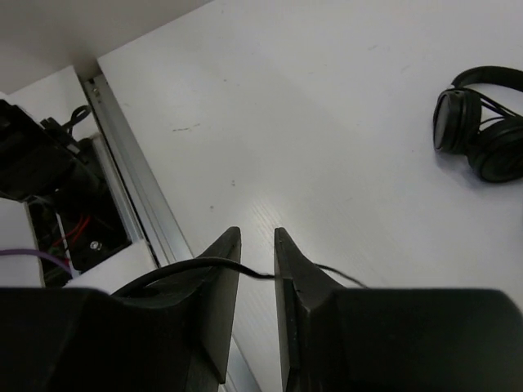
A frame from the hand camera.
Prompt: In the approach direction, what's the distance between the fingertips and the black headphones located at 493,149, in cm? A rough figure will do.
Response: 15

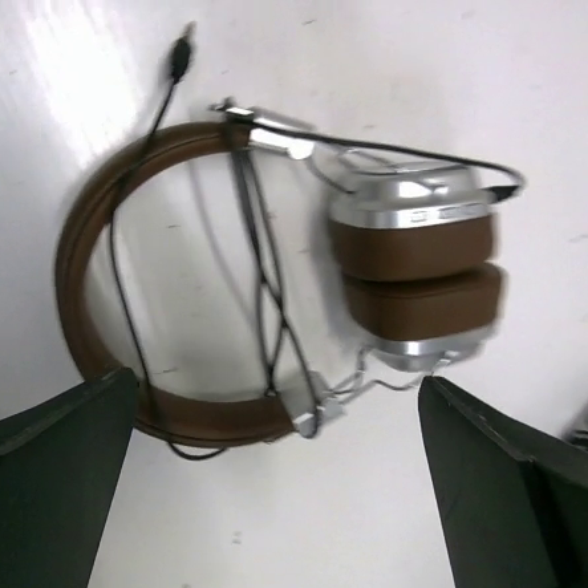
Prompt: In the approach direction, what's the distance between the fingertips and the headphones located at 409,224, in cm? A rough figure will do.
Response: 9

